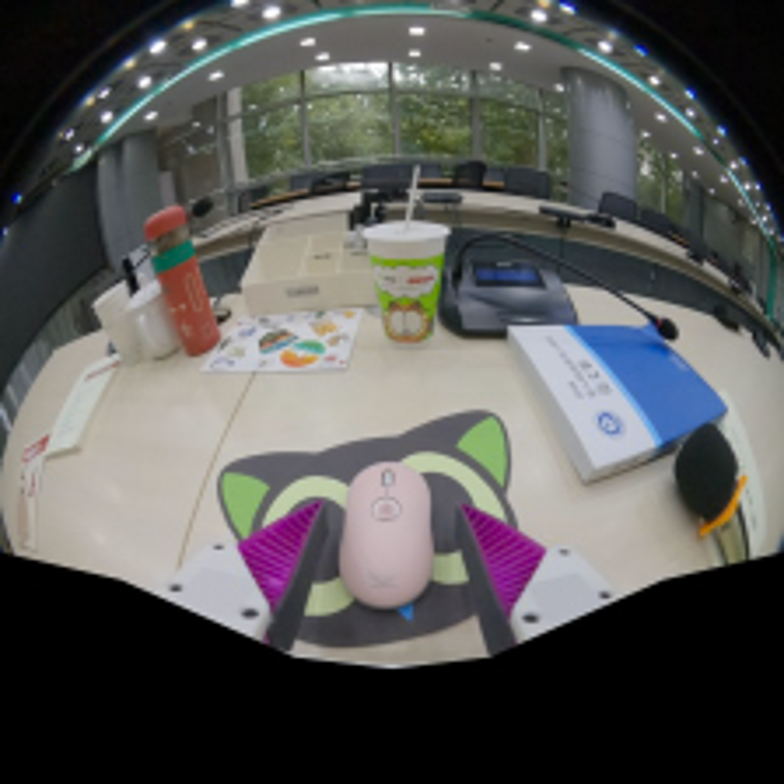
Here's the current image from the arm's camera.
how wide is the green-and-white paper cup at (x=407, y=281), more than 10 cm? nope
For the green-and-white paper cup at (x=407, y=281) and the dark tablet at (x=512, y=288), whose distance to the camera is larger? dark tablet
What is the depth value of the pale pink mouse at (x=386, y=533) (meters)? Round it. 0.17
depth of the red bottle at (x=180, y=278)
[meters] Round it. 0.31
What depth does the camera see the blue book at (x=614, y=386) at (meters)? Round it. 0.25
